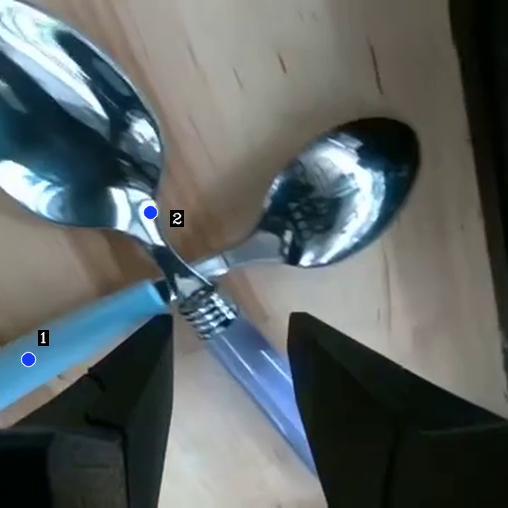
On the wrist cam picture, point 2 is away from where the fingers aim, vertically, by 2.9 cm up.
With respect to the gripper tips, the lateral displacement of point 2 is 1.9 cm to the left.
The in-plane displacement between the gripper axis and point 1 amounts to 5.0 cm to the left and 0.7 cm down.
